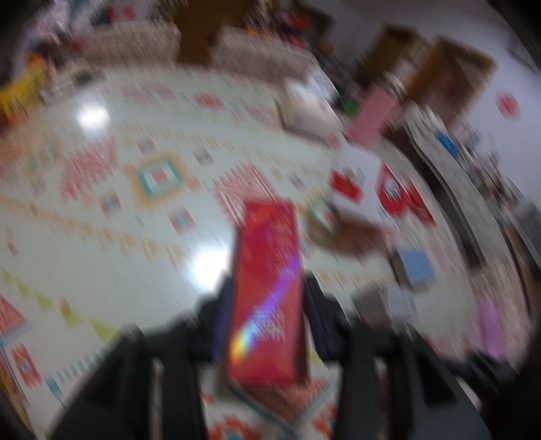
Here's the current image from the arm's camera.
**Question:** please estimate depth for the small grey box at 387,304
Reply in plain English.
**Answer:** Around 0.146m.

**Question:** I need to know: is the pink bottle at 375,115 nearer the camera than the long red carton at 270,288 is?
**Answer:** no

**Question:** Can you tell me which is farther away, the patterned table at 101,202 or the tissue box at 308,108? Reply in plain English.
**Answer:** The more distant is the tissue box.

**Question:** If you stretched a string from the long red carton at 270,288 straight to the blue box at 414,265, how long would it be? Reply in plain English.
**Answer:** Best guess: 0.215m.

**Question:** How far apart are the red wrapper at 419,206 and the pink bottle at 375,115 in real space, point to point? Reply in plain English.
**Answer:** ~0.212m

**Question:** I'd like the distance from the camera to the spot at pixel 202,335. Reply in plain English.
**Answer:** The spot at pixel 202,335 sits about 0.072m away.

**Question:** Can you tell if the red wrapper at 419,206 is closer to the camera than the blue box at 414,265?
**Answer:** no

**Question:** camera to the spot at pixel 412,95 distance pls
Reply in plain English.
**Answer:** Looks like 1.790m.

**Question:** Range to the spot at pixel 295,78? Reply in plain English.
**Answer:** Maybe 0.681m.

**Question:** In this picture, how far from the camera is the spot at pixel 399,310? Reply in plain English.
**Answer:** Looks like 0.147m.

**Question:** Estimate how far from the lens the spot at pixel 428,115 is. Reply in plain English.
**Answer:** I'd say 1.187m.

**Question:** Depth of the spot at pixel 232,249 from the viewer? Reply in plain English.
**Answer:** Maybe 0.168m.

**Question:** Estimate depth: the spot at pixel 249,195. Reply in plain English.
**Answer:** It's 0.210m away.

